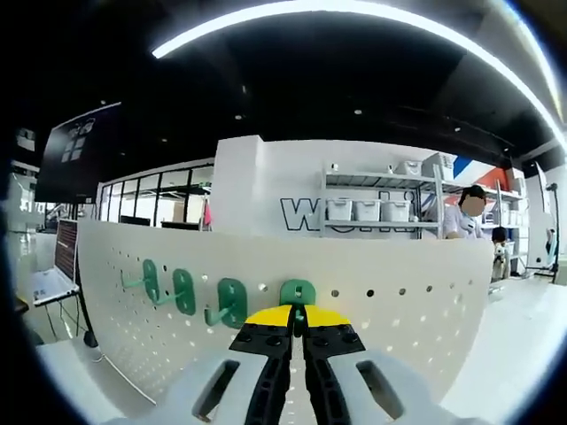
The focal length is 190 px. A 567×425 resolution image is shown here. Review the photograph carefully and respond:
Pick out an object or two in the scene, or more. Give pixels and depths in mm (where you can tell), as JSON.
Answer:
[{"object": "bench", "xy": [503, 341]}, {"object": "mounting plate", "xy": [399, 301], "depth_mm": 114}, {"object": "laptop", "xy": [40, 283]}]

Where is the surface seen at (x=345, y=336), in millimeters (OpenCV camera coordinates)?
(23, 55, 72)

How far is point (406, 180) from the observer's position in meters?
2.103

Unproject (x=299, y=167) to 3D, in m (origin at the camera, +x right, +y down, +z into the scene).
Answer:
(0.089, -0.753, 2.775)

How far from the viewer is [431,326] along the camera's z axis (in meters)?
0.106

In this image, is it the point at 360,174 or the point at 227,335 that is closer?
the point at 227,335

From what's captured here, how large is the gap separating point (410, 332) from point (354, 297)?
2.55 inches

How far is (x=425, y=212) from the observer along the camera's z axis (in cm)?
232.2

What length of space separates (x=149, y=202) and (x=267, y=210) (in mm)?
3533

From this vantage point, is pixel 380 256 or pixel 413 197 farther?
pixel 413 197

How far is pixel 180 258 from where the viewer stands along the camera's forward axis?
14.0cm

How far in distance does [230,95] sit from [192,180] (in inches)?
89.08

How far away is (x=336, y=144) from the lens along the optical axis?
2.723 metres

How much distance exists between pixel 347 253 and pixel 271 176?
281.3 cm

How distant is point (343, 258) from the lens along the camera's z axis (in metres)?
0.122

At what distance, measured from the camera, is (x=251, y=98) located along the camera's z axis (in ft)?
6.990

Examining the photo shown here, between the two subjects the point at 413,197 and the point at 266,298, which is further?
the point at 413,197

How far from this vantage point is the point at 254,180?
102.21 inches
